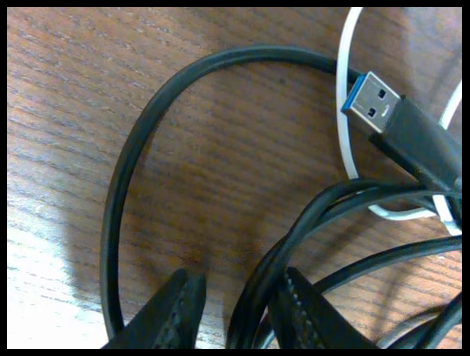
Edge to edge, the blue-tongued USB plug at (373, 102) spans 1.3 cm.
